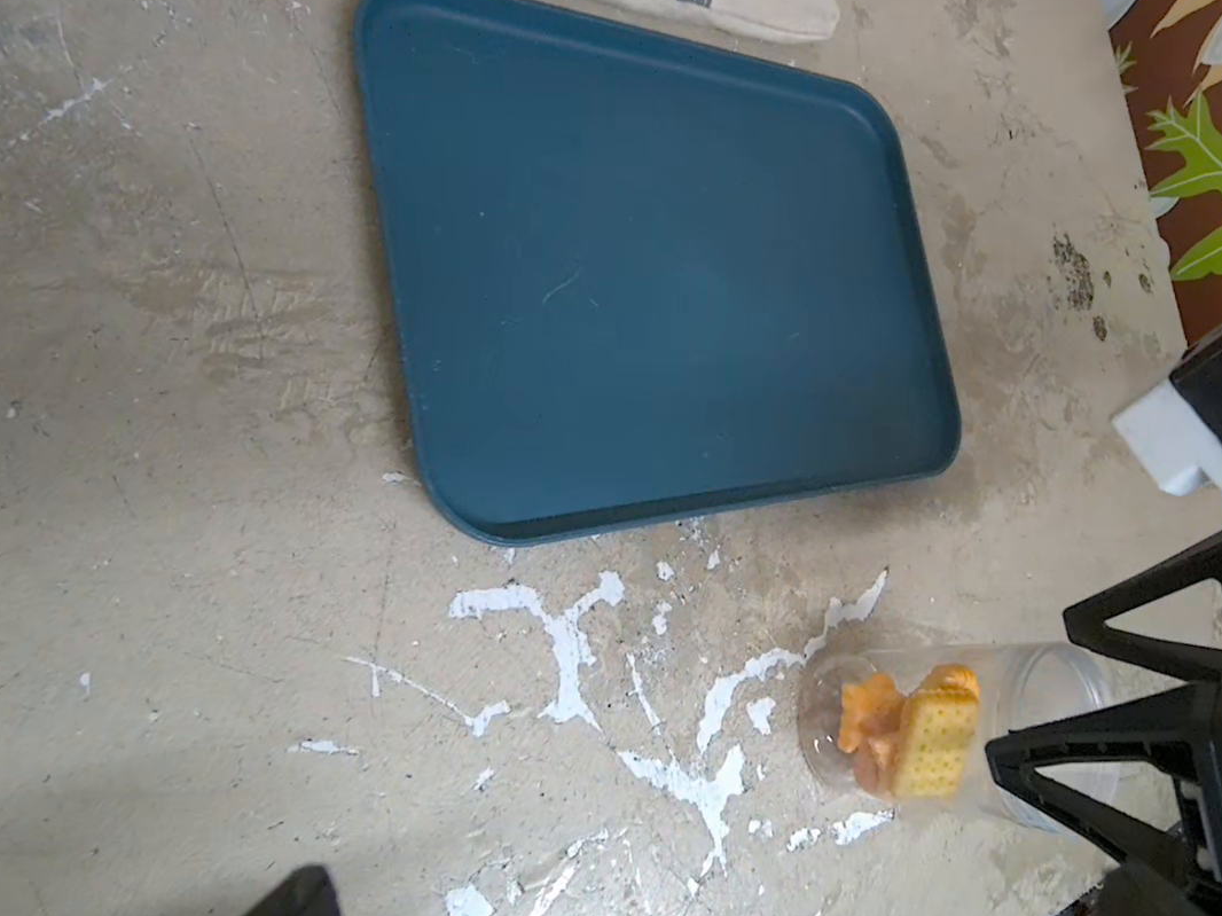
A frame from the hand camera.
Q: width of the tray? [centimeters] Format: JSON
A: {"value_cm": 22.0}
